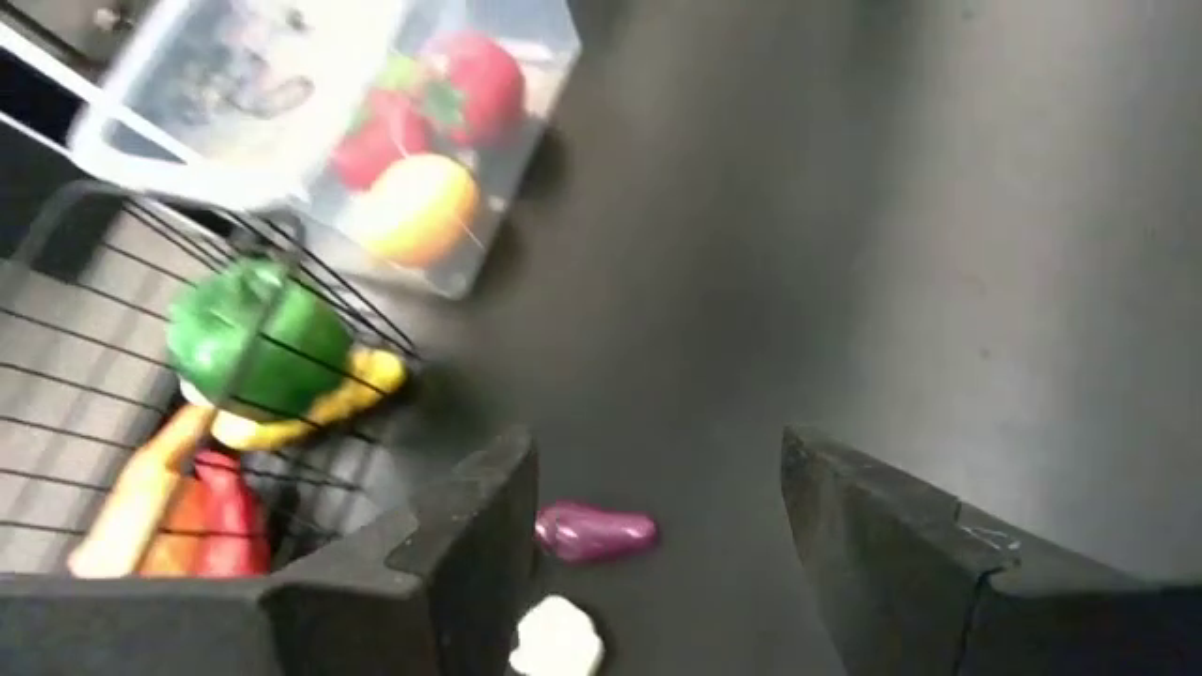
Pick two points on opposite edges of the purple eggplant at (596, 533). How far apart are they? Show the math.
Actual span ≈ 2.3 cm
Opposite edges: (596, 507), (596, 560)
Span in pixels = 560 − 507 = 53 px
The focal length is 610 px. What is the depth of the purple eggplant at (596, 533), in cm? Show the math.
Depth = focal length × actual span ÷ span in pixels = 610 × 2.3 ÷ 53 = 26.5 cm
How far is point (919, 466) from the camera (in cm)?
25.5
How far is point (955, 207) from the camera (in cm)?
29.0
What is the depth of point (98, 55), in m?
2.52
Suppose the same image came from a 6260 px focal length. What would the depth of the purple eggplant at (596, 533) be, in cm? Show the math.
Depth = focal length × actual span ÷ span in pixels = 6260 × 2.3 ÷ 53 = 271.7 cm
